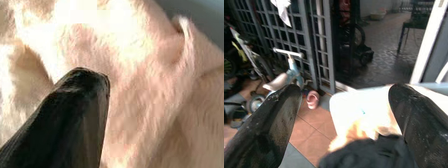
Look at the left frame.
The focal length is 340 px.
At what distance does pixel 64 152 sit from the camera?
6.7 cm

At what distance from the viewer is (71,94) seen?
82mm

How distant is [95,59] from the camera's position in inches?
6.93

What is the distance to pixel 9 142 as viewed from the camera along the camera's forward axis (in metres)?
0.074

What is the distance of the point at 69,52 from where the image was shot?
182mm

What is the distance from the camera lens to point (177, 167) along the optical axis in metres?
0.152

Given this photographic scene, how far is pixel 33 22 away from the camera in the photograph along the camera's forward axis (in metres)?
0.220
